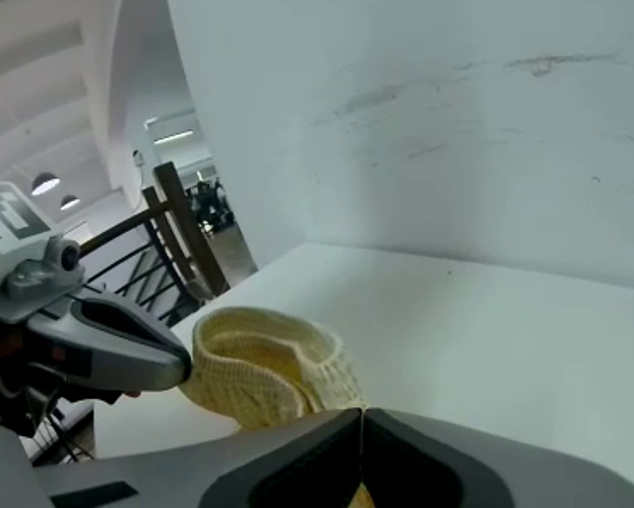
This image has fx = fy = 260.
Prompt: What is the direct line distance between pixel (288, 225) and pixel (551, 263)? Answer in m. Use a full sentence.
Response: The actual distance between pixel (288, 225) and pixel (551, 263) is close to 0.662 m.

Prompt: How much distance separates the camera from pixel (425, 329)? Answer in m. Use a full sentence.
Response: The camera is separated from pixel (425, 329) by 0.293 m.

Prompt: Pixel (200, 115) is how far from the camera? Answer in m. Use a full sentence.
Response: Measured from the camera, pixel (200, 115) is 0.913 m away.

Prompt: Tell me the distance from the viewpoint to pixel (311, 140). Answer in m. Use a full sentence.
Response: From where the picture was taken, pixel (311, 140) is about 0.560 m away.

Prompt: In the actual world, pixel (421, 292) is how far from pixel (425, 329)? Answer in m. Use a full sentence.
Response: Measured in 3D, the distance from pixel (421, 292) to pixel (425, 329) is 0.084 m.

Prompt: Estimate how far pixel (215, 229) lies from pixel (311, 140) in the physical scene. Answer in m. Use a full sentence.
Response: The estimated distance from pixel (215, 229) to pixel (311, 140) is 4.982 m.

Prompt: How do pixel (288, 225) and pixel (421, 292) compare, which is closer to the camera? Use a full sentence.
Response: The nearer to the camera, of pixel (288, 225) and pixel (421, 292), is pixel (421, 292).

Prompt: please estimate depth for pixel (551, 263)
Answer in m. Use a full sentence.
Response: Along the camera's viewing axis, pixel (551, 263) is 0.287 m out.

